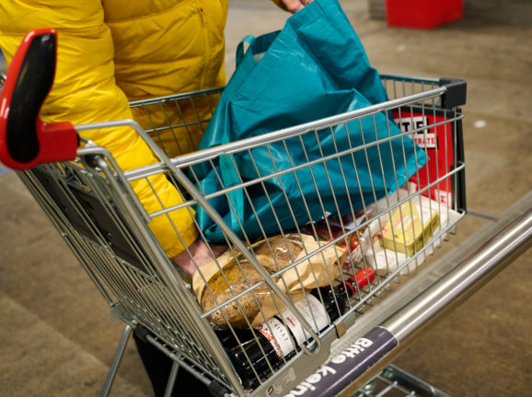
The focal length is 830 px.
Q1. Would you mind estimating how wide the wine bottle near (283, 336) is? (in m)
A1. 0.067

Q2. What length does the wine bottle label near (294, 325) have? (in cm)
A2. 10.9

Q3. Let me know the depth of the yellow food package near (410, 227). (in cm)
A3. 160.1

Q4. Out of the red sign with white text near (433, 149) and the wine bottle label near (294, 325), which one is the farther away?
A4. red sign with white text

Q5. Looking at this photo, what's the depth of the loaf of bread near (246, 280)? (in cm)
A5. 133.6

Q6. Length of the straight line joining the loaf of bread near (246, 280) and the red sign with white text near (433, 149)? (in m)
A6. 0.537

